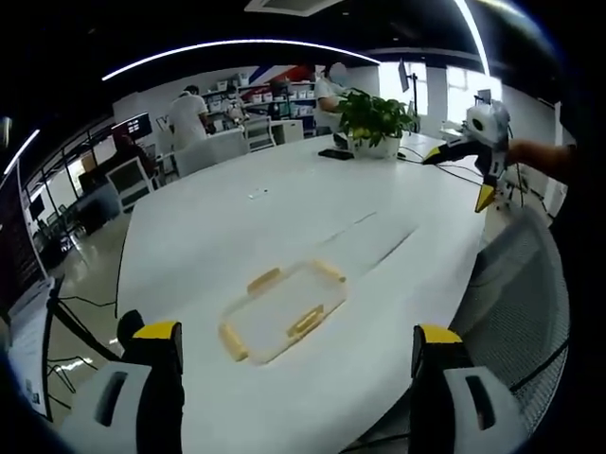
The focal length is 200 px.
The depth of the spot at pixel (189, 333) is 9.7 inches.
How much farther the white table at (284, 218) is than the spot at pixel (317, 252) from the camera: 4.1 inches.
From the camera's viewpoint, the farther of the spot at pixel (147, 235) and the spot at pixel (376, 325) is the spot at pixel (147, 235).
In this image, the depth of the spot at pixel (243, 150) is roughly 44.2 inches.
From the lens, the spot at pixel (336, 385) is about 7.2 inches away.
Measured in 3D, the distance from the spot at pixel (317, 252) to the white table at (284, 218) is 5.7 inches.
